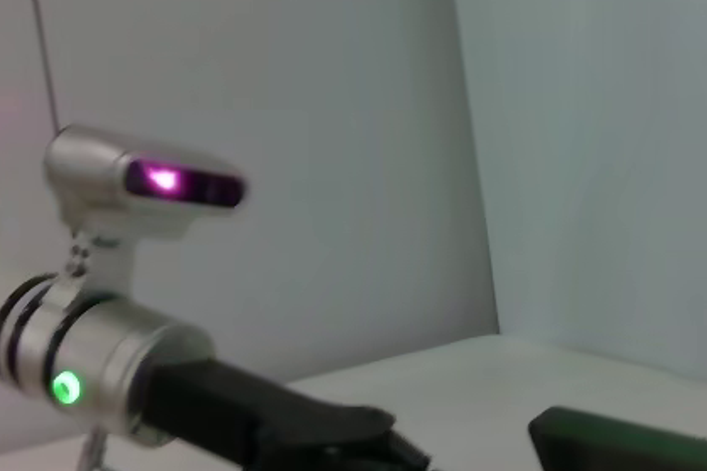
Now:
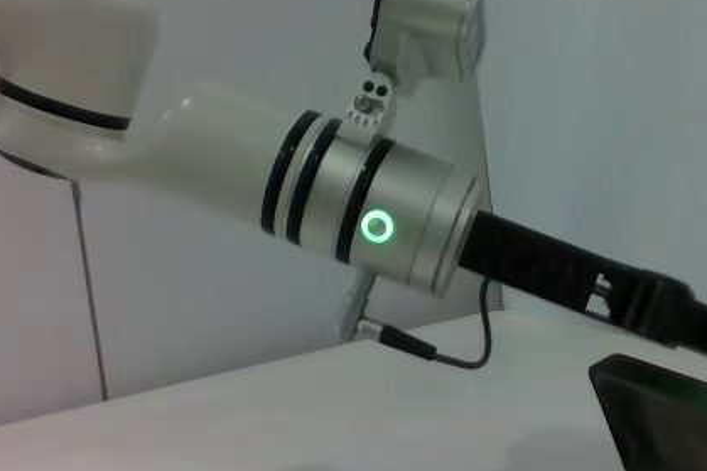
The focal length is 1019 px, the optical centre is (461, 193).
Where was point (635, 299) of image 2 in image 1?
moved
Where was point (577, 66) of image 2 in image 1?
[566, 91]
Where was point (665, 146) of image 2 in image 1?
[652, 171]
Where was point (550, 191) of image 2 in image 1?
[541, 214]
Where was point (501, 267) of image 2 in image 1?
moved
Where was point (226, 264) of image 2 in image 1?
[218, 289]
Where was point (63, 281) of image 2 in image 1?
hidden
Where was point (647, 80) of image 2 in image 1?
[633, 105]
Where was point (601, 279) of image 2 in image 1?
moved
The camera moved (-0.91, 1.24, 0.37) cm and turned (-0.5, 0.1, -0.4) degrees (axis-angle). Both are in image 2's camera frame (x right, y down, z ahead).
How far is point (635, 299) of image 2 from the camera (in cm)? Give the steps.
Match in image 1: it moved, so can't triangulate
Depth by eye ≈ 39.8 cm
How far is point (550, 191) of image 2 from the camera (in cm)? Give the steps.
Match in image 1: (541, 214)
Lens distortion: small
With the camera's turn undone = (541, 214) rotated by (0.5, -0.1, 0.4) degrees = (539, 206)
Disparity in y = 206 - 191 = 15 px
Pixels from centre = 206 - 193 = 13 px
Depth = (focal length * move down - pixels from centre * move ahead) / disparity = (1019 * 1.24 - 13 * 0.37) / 15 = (1263.56 - 4.81) / 15 = 1258.75 / 15 = 83.9 cm
